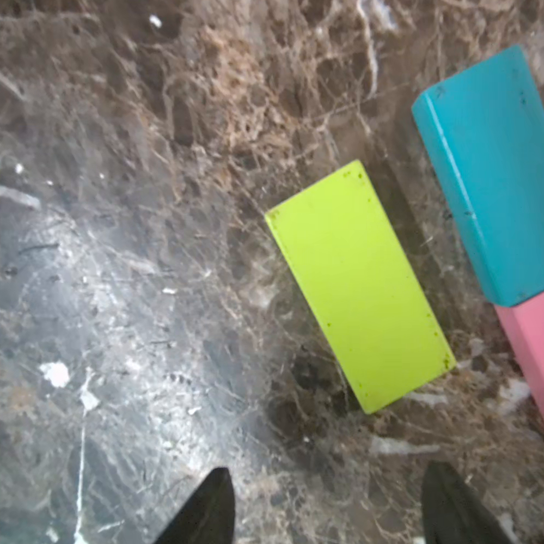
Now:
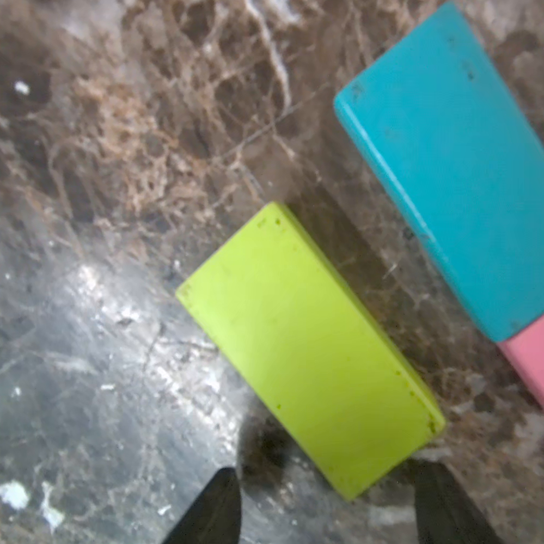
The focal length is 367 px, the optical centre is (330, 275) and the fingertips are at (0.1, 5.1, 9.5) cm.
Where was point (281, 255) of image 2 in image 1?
[357, 203]
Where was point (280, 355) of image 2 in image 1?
[339, 282]
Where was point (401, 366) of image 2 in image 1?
[431, 311]
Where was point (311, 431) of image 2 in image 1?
[350, 349]
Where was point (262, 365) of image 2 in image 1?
[322, 288]
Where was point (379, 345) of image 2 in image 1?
[418, 291]
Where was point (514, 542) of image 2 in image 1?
[483, 485]
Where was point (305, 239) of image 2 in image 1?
[376, 195]
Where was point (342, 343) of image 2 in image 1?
[390, 283]
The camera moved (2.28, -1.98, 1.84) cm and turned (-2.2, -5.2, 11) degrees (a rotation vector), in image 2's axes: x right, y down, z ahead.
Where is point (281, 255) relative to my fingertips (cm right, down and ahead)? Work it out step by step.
Same point in image 1: (357, 203)
Lens distortion: small
Corrected for the turn = (357, 203) rotated by (2.2, 5.2, -11) degrees = (375, 180)
Parallax in x = 375 - 281 = 94 px
Pixels from centre = 375 - 330 = 45 px
Depth = (focal length * move right - pixels from centre * move ahead) / parallax = (367 * 2.28 - 45 * 1.84) / 94 = (836.76 - 82.8) / 94 = 753.96 / 94 = 8.0 cm
Right of the camera = (x - centre x) * depth / focal length = (281 - 330) * 8.0 / 367 = -1.1 cm
Down from the camera = (y - centre y) * depth / focal length = (255 - 275) * 8.0 / 367 = -0.4 cm
Offset = (right, down, depth) - fingertips = (-1.1, -0.4, 8.0) - (0.1, 5.1, 9.5) = (-1.2, -5.5, -1.5) cm
Would closing now pinch that exact spot? no
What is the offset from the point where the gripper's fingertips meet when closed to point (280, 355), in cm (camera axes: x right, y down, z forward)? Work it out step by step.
Same point in image 1: (339, 282)
Lens distortion: small
Corrected for the turn = (339, 282) rotated by (2.2, 5.2, -11) degrees = (372, 263)
Parallax in x = 372 - 280 = 92 px
Pixels from centre = 372 - 330 = 42 px
Depth = (focal length * move right - pixels from centre * move ahead) / parallax = (367 * 2.28 - 42 * 1.84) / 92 = (836.76 - 77.28) / 92 = 759.48 / 92 = 8.3 cm
Right of the camera = (x - centre x) * depth / focal length = (280 - 330) * 8.3 / 367 = -1.1 cm
Down from the camera = (y - centre y) * depth / focal length = (355 - 275) * 8.3 / 367 = 1.8 cm
Offset = (right, down, depth) - fingertips = (-1.1, 1.8, 8.3) - (0.1, 5.1, 9.5) = (-1.2, -3.3, -1.2) cm
Would closing now pinch that exact spot? no
